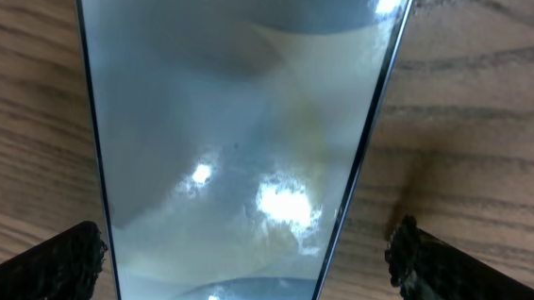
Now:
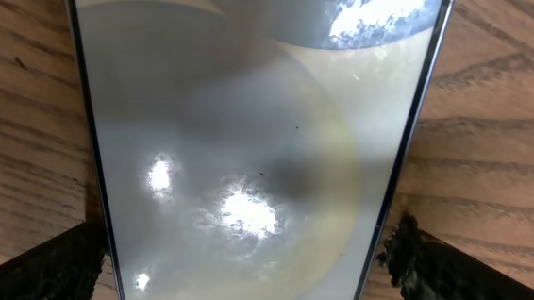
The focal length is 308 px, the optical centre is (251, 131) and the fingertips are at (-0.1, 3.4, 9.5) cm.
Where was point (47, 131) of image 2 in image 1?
[19, 102]
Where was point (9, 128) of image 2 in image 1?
out of view
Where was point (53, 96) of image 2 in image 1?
[18, 70]
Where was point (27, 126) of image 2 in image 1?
[2, 98]
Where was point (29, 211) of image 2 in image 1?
[17, 174]
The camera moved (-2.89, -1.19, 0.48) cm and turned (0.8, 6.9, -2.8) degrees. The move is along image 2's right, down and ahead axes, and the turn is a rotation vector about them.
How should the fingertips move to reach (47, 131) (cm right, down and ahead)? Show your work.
Same point in image 1: (19, 102)
Lens distortion: small
Without the rotation = (19, 102) rotated by (-0.8, -6.9, 2.8) degrees = (-43, 90)
Disparity in x = -43 - 47 = -90 px
Pixels from centre = -43 - 251 = -294 px
Depth = (focal length · move right - pixels from centre · move ahead) / disparity = (308 · (-2.89) - (-294) · 0.48) / (-90) = (-890.12 - (-141.12)) / (-90) = -749 / (-90) = 8.3 cm
Right of the camera = (x - centre x) · depth / focal length = (47 - 251) · 8.3 / 308 = -5.5 cm
Down from the camera = (y - centre y) · depth / focal length = (131 - 131) · 8.3 / 308 = 0.0 cm
From the fingertips = (right, down, depth) - fingertips = (-5.5, 0.0, 8.3) - (-0.1, 3.4, 9.5) = (-5.4, -3.4, -1.2) cm
Is that point where the fingertips would close? no
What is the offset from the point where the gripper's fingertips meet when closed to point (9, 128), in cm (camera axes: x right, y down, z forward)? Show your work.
Same point in image 1: out of view, so can't triangulate
Estimated depth ≈ 8.1 cm
Right of the camera = (x - centre x) · depth / focal length = (9 - 251) · 8.1 / 308 = -6.4 cm
Down from the camera = (y - centre y) · depth / focal length = (128 - 131) · 8.1 / 308 = -0.1 cm
From the fingertips = (right, down, depth) - fingertips = (-6.4, -0.1, 8.1) - (-0.1, 3.4, 9.5) = (-6.3, -3.5, -1.4) cm
Is that point where the fingertips would close? no
